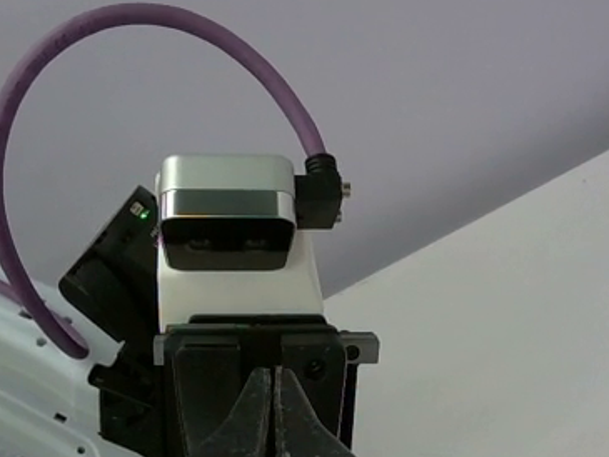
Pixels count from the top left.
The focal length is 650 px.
Query: Can you tell if the spot at [104, 160] is more than 90 cm away from the camera?
Result: no
Query: How far does the spot at [30, 227] lie from the point of view of this shot? No need to be exact.
Result: Maybe 67 cm.
Query: So how far is the spot at [89, 306] from the spot at [226, 354]? No need to be exact.
Result: Somewhere around 11 cm.
Query: Is it more than 40 cm from the camera to the spot at [226, 354]?
Result: no
Query: Identify the one closer to the camera: the spot at [301, 189] or the spot at [471, 449].
Result: Going with the spot at [301, 189].
